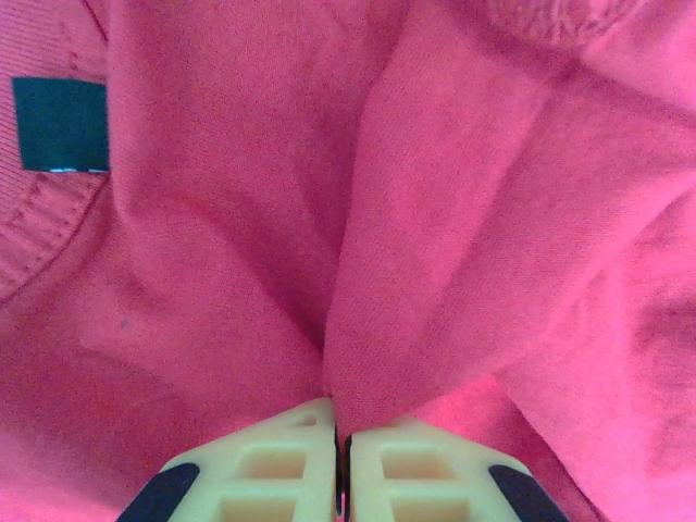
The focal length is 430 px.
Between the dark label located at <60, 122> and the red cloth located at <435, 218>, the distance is 7.0 centimeters.
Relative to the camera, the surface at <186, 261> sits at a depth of 8.3 centimeters.
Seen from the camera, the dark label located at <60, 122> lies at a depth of 7.8 centimeters.
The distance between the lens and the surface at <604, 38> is 7.0 centimeters.
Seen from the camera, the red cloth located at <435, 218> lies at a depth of 7.5 centimeters.
